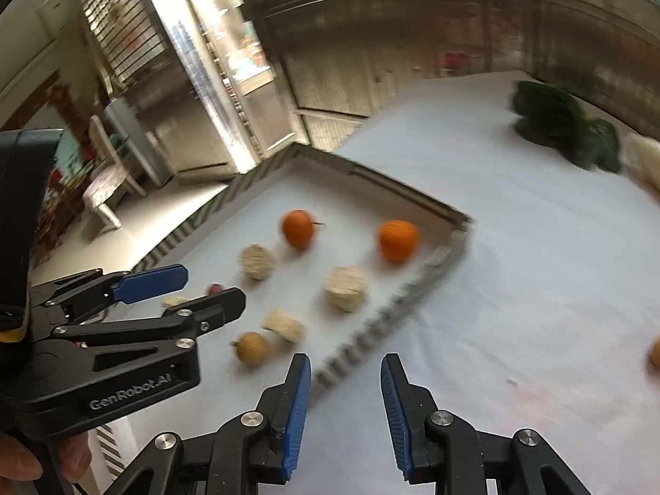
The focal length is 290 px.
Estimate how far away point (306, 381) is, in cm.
10.3
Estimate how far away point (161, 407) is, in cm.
19.8
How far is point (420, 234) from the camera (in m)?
0.23
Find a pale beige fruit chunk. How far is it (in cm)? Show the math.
Pixel: (344, 283)
Endpoints: (337, 306), (356, 267)
Apparent size = sqrt((356 - 337)**2 + (306 - 267)**2) = 43 px
Real size ~ 3.1 cm
Depth = focal length * real size / apparent size = 290 * 3.1 / 43 = 20.9 cm
